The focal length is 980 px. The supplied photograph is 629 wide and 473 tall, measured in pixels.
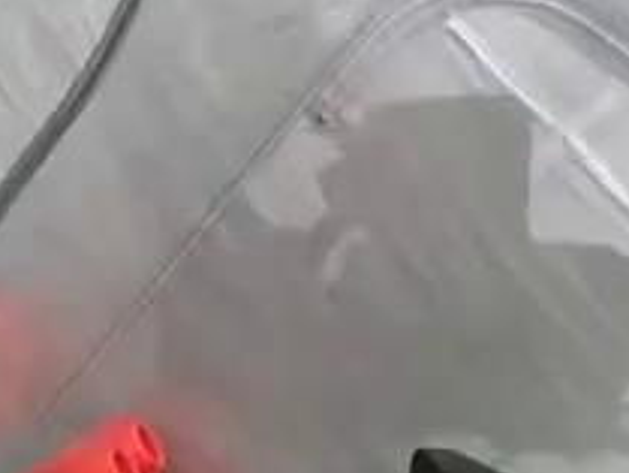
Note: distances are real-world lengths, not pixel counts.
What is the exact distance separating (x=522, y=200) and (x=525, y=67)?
0.071 feet

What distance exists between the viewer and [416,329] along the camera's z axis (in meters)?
0.18

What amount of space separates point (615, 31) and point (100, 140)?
88 mm

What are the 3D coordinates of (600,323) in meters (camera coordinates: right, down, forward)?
(0.046, 0.015, 0.176)

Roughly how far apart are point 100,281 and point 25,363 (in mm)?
23

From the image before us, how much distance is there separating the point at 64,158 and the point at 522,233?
0.270ft

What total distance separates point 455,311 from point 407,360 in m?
0.01

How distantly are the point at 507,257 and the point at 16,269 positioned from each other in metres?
0.09

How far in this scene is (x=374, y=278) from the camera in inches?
7.05

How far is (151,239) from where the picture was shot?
182 millimetres

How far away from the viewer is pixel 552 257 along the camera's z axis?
0.18m

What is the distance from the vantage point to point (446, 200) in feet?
0.58

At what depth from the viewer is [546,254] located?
17.6 centimetres

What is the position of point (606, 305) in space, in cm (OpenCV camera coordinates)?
(4.6, 1.2, 17.6)

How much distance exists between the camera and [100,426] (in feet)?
0.61

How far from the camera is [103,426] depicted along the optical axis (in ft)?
0.56

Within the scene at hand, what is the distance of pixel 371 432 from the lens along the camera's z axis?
0.592 feet

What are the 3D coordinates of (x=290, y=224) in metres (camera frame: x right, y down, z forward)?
(-0.005, -0.002, 0.180)
